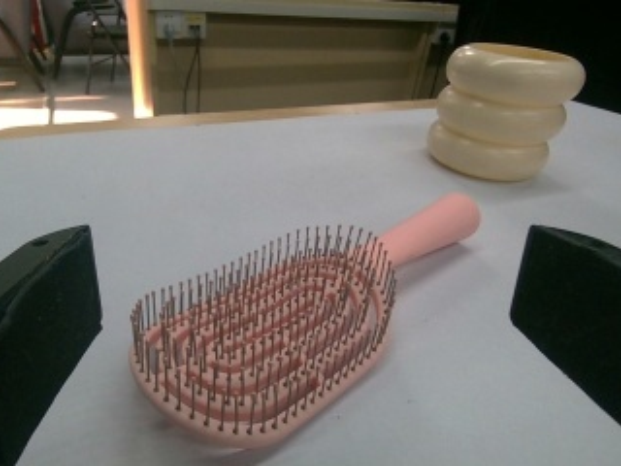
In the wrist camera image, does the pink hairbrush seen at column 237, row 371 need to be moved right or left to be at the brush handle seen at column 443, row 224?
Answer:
right
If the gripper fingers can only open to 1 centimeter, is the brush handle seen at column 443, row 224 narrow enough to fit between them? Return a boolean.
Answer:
false
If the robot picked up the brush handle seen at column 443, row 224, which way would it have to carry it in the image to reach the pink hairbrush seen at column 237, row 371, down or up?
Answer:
down
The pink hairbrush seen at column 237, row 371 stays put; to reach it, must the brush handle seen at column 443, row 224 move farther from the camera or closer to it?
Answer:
closer
